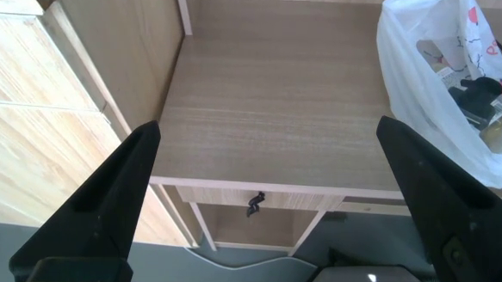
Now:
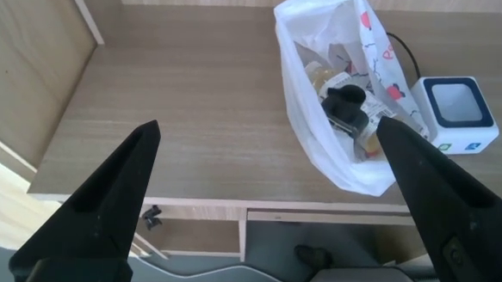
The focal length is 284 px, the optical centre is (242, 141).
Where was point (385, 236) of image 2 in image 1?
hidden
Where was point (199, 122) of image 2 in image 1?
[300, 113]
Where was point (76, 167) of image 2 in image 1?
[188, 152]
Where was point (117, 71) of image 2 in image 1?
[210, 62]
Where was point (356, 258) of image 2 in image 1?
[404, 257]
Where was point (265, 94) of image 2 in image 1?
[359, 87]
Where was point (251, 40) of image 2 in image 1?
[335, 35]
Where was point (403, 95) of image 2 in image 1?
out of view
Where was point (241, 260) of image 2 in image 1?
[290, 254]
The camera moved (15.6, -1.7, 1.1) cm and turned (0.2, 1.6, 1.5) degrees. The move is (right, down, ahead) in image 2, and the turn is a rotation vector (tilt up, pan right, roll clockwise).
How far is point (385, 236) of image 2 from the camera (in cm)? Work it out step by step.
Match in image 1: hidden, so can't triangulate
Estimated depth ≈ 98.9 cm
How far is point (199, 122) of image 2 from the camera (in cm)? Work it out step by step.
Match in image 1: (300, 113)
Lens distortion: small
With the camera's turn undone = (300, 113) rotated by (-0.2, -1.6, -1.5) degrees = (291, 113)
Parallax in x = 291 − 199 = 92 px
Pixels from centre = 291 − 242 = 49 px
Depth = (focal length × move right − pixels from centre × move ahead) / parallax = (284 × 15.6 − 49 × 1.1) / 92 = (4430.4 − 53.9) / 92 = 4376.5 / 92 = 47.6 cm
